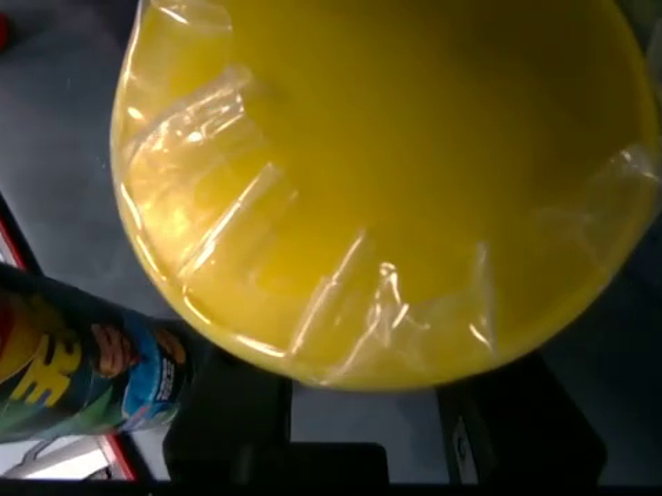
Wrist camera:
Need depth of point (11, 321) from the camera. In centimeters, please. roughly 13.8 cm
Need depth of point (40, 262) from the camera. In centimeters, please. roughly 29.7 cm
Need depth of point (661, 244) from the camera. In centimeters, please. roughly 23.1 cm
